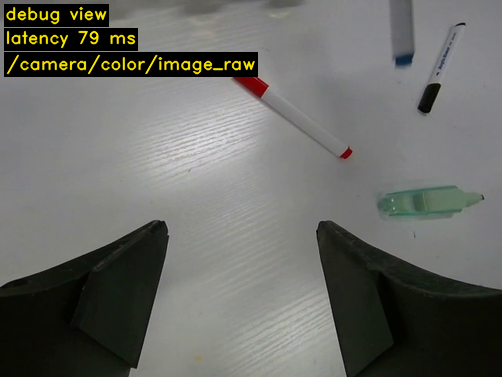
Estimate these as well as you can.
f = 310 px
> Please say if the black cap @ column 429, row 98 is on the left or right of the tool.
right
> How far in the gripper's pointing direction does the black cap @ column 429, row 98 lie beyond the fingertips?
approximately 18.5 cm
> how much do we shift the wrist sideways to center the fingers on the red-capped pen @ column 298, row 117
4.6 cm to the right
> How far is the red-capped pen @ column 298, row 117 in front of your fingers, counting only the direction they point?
approximately 14.0 cm
